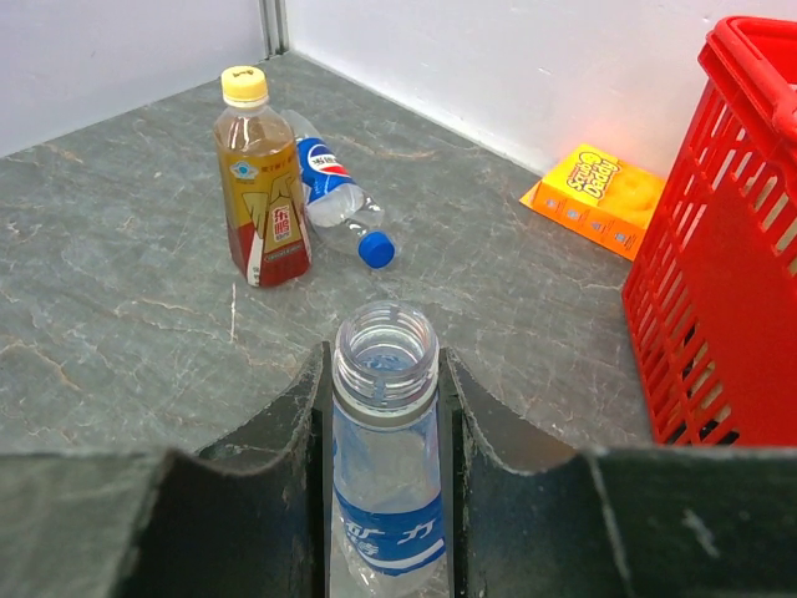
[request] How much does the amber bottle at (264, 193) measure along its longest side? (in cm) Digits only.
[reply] 18.3
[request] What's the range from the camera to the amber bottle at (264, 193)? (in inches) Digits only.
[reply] 14.7
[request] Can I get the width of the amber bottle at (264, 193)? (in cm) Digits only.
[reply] 6.0
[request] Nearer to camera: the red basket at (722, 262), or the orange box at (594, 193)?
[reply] red basket
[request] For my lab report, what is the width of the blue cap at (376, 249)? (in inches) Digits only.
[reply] 1.3
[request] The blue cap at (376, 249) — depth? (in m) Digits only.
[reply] 0.437
